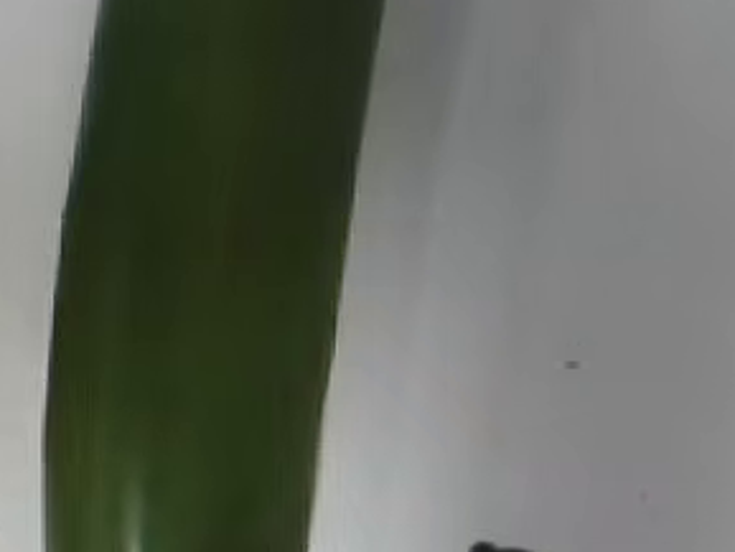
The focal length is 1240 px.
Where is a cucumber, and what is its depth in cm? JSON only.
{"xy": [212, 194], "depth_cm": 18.0}
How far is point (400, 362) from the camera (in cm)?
21.9
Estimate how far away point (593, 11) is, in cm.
20.8
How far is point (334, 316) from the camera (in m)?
0.204
